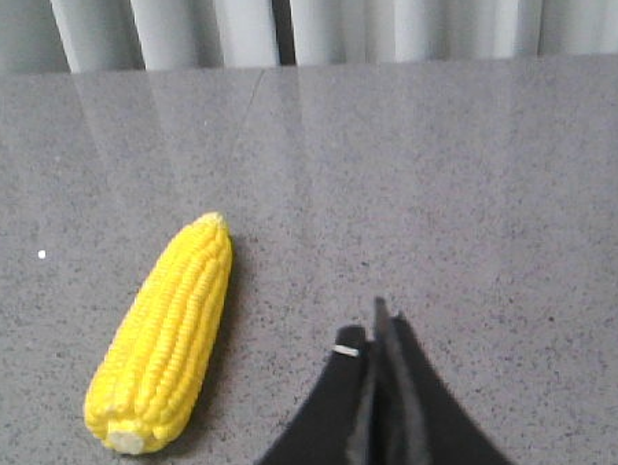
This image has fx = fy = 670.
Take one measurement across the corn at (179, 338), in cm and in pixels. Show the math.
Actual span ≈ 4.8 cm
Opposite edges: (128, 313), (209, 353)
Apparent span = √((209 - 128)² + (353 - 313)²) = 90 px
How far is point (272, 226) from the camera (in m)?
0.504
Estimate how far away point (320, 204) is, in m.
0.525
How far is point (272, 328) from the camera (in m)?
0.413
